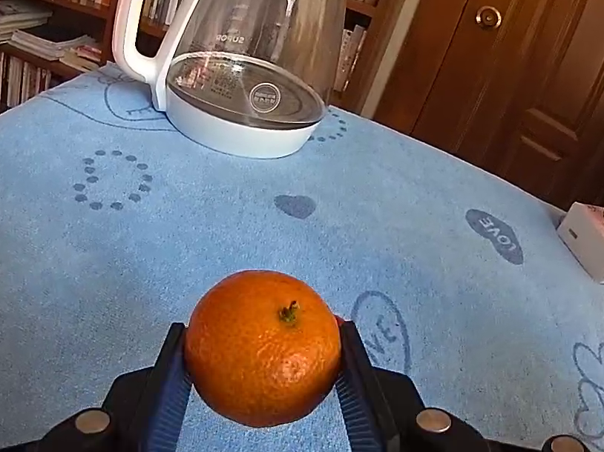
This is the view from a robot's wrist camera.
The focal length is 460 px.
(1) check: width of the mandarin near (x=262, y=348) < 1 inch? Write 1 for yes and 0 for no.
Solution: 0
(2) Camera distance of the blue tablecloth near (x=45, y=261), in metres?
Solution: Roughly 0.220 metres.
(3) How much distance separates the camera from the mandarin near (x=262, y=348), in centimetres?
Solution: Roughly 9.7 centimetres.
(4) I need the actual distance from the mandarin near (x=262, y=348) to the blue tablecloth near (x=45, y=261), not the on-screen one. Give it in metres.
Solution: Roughly 0.167 metres.
